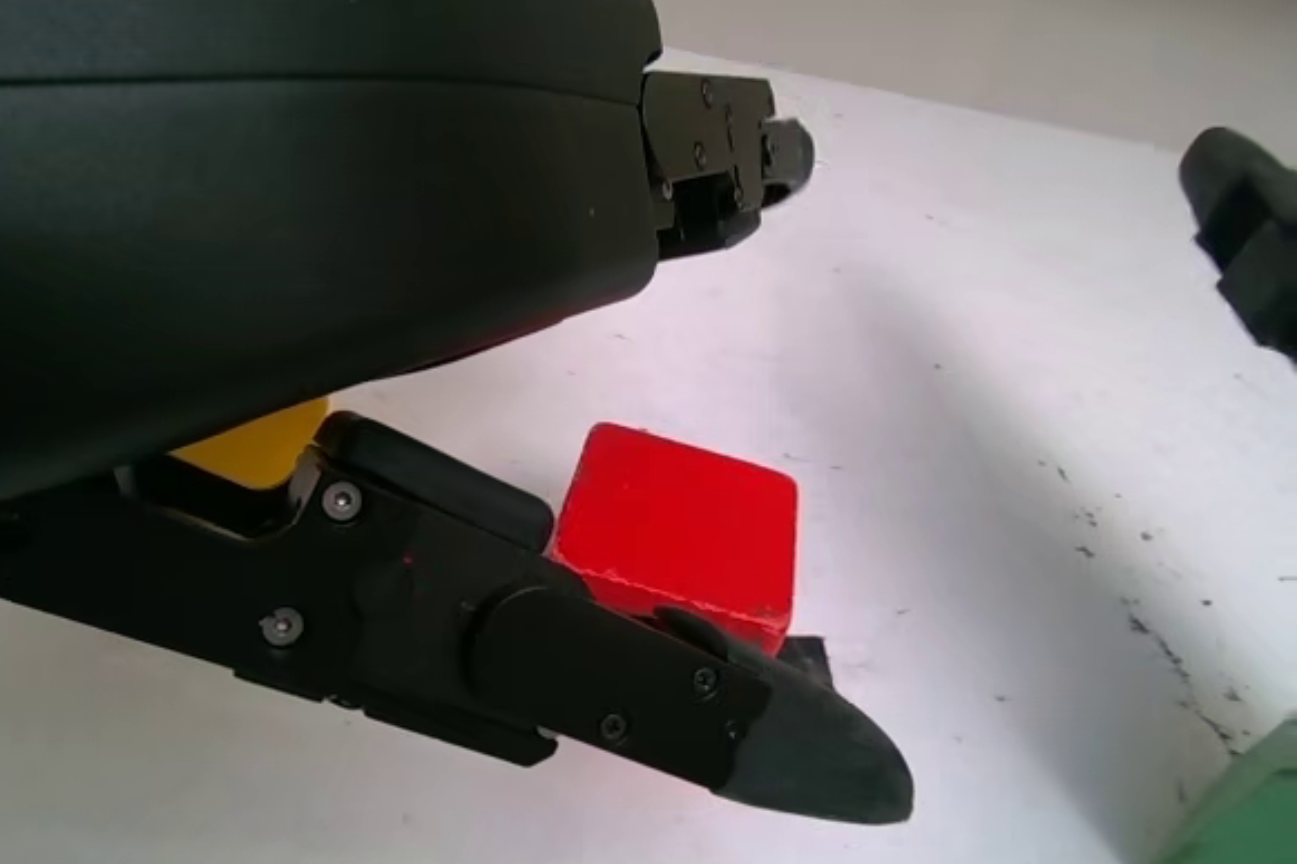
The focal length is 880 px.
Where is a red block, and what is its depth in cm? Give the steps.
Pixel: (668, 523)
Edges: (565, 502), (792, 567)
Apparent span = √((792 − 565)² + (567 − 502)²) = 236 px
Actual span ≈ 4.4 cm
Distance from the camera = focal length × actual span / apparent span = 880 × 4.4 / 236 = 16.4 cm
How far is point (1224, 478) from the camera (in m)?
0.30
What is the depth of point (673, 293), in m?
0.33
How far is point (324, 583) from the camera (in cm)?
8.4
